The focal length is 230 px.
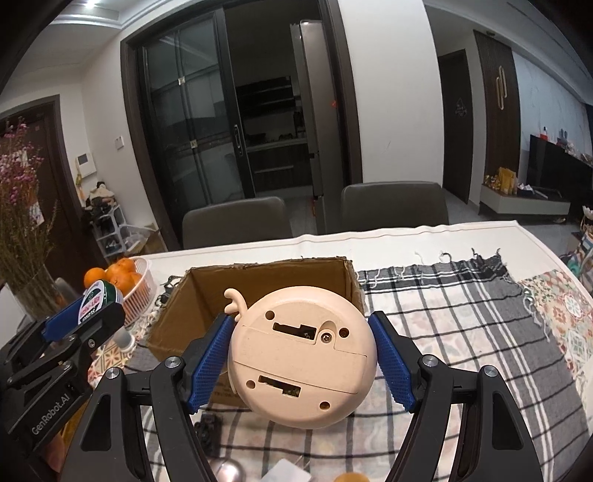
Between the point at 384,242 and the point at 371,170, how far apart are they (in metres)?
0.909

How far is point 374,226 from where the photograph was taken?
66.9 cm

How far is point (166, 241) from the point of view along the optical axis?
1.654 meters

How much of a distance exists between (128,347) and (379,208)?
0.763m

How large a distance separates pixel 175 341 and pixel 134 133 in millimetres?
1698

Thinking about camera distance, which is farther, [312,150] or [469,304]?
[312,150]

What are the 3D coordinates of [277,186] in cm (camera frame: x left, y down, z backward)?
(34.9, -104.2, -333.0)

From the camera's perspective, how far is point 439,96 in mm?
976

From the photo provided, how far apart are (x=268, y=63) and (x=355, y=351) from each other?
12.048ft

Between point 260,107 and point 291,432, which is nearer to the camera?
point 291,432

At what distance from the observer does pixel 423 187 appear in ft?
2.101

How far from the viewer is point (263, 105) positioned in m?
2.855

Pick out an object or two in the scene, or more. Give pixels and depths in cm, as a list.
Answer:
- open cardboard box (207, 296): 33.5 cm
- round beige toy (302, 357): 8.7 cm

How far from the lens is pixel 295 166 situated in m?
3.160

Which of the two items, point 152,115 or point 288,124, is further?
point 288,124

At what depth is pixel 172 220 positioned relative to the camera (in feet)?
5.442

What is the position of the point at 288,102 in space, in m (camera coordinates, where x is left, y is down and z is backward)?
(0.181, -2.301, -2.884)

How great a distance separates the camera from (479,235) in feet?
1.742
